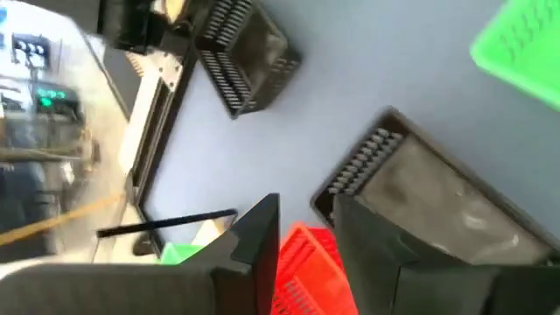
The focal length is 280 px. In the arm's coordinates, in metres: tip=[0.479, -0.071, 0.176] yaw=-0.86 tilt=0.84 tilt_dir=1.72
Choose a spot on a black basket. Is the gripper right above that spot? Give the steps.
Black basket: pixel (437, 197)
Where the gripper would land: (437, 192)
Offset right in the picture ≈ 0.000 m
Offset up in the picture ≈ -0.004 m
Picture right, in the arm's axes = (cos(yaw), sin(yaw)) = (cos(-0.86), sin(-0.86)) = (0.652, -0.758)
Picture up, in the arm's axes = (-sin(yaw), cos(yaw)) = (0.758, 0.652)
Move = offset right × picture right + offset up × picture up = 0.000 × (0.652, -0.758) + (-0.004) × (0.758, 0.652) = (-0.003, -0.003) m
New position = tip + move = (0.479, -0.071) + (-0.003, -0.003) = (0.476, -0.074) m
Distance to move = √((-0.003)² + (-0.003)²) = 0.004 m
Lined up (within 0.02 m)? 0.004 < 0.02, so yes
